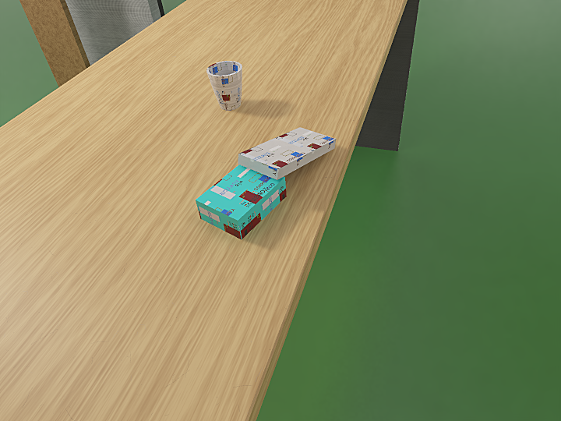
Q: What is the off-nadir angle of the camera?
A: 47 degrees
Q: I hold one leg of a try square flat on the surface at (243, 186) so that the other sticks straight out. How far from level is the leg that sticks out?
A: 90 degrees
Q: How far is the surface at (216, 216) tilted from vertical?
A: 0 degrees
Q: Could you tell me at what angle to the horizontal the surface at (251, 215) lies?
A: 90 degrees
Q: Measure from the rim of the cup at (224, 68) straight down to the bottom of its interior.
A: 6.2 centimetres
